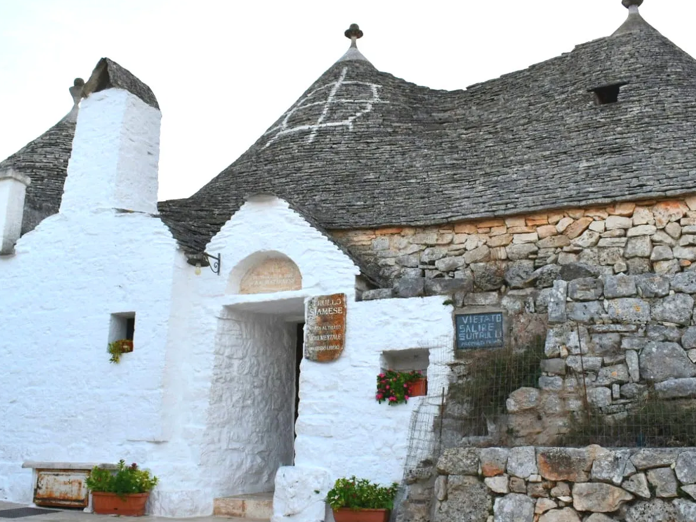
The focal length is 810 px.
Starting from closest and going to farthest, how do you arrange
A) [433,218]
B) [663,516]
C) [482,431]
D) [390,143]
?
1. [663,516]
2. [482,431]
3. [433,218]
4. [390,143]

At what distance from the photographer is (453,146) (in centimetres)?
1187

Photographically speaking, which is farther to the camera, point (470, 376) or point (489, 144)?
point (489, 144)

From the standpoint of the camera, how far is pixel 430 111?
44.3 feet

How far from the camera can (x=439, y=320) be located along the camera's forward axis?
886 cm

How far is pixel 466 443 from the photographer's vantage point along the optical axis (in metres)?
7.60

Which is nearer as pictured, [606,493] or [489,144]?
[606,493]

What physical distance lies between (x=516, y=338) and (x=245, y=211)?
148 inches

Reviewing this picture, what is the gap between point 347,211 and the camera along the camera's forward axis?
35.3 feet

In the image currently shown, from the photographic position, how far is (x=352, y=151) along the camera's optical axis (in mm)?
12187

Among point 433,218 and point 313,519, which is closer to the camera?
point 313,519

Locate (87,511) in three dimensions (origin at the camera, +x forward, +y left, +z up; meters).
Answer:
(9.43, 3.01, -2.90)

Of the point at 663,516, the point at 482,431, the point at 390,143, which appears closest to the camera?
the point at 663,516

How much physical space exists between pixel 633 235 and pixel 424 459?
3433 mm

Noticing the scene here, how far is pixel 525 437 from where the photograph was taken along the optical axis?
7.67 m

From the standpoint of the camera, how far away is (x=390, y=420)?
28.6 ft

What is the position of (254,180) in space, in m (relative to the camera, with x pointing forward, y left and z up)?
(12.15, 1.40, 1.20)

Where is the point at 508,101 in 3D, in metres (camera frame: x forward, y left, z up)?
(12.56, -2.48, 2.47)

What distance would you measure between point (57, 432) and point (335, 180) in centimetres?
495

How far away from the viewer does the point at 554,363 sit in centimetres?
808

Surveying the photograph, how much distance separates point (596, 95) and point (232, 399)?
651 cm

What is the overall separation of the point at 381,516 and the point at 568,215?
158 inches

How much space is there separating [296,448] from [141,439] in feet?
6.16
